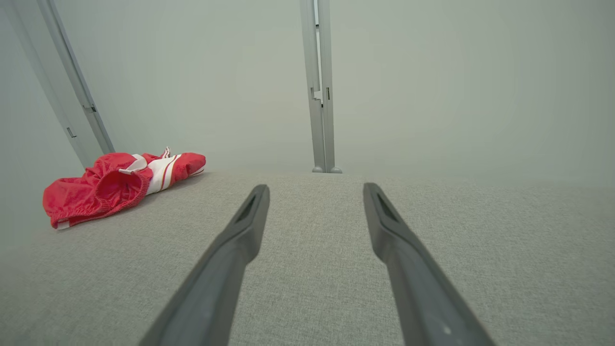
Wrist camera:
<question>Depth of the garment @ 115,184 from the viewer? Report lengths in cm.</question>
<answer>43.2 cm</answer>
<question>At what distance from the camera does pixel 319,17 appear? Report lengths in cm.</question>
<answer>63.4 cm</answer>
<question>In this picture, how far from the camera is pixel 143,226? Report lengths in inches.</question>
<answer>14.7 in</answer>
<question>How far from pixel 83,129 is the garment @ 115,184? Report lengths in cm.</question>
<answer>88.9 cm</answer>
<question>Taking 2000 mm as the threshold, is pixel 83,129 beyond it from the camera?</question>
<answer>no</answer>
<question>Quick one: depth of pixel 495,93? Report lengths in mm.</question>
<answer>590 mm</answer>
